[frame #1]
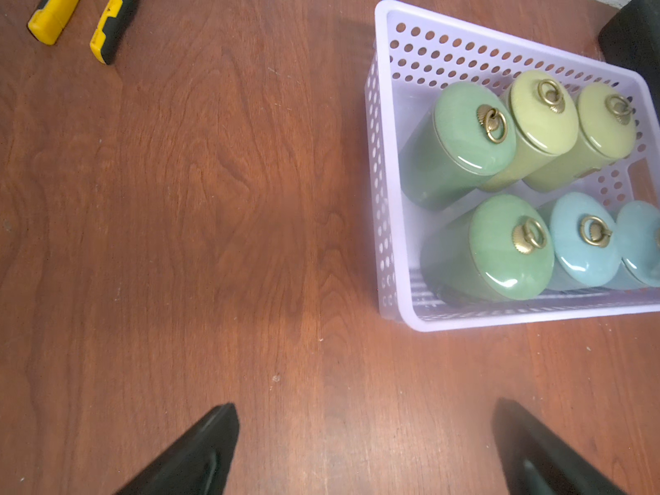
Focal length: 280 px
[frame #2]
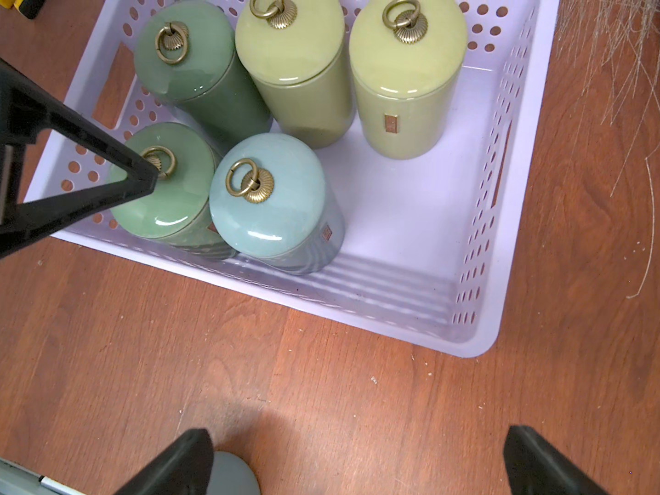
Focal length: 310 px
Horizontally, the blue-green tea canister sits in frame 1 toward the right.
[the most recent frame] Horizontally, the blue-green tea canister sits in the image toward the left.
